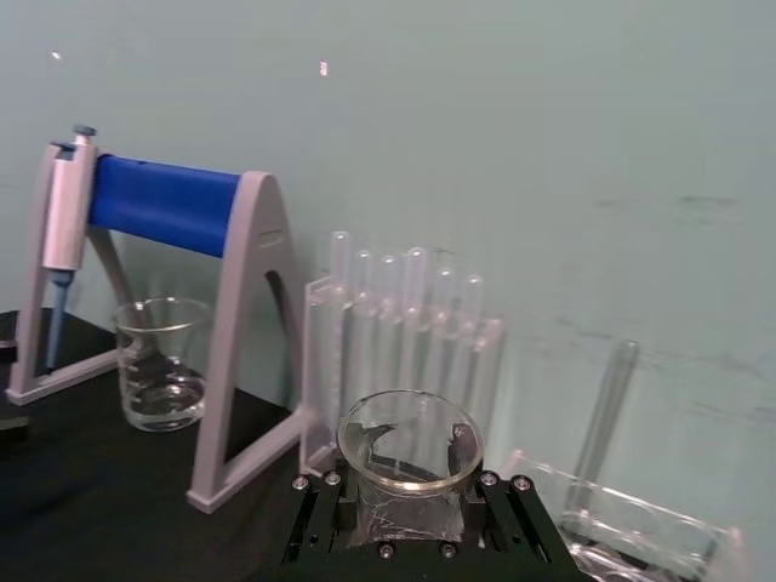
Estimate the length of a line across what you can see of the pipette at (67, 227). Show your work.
True size ≈ 23.9 cm
Opposite edges: (52, 370), (78, 125)
Size in pixels = √((78 - 52)² + (370 - 125)²) = 246 px
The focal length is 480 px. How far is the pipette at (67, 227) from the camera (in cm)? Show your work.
Depth = focal length × true size / size in pixels = 480 × 23.9 / 246 = 46.6 cm
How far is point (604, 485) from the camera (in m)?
0.383
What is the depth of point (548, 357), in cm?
38.1
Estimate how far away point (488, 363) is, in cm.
37.6
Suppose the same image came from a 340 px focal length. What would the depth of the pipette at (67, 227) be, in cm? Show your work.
Depth = focal length × true size / size in pixels = 340 × 23.9 / 246 = 33.0 cm
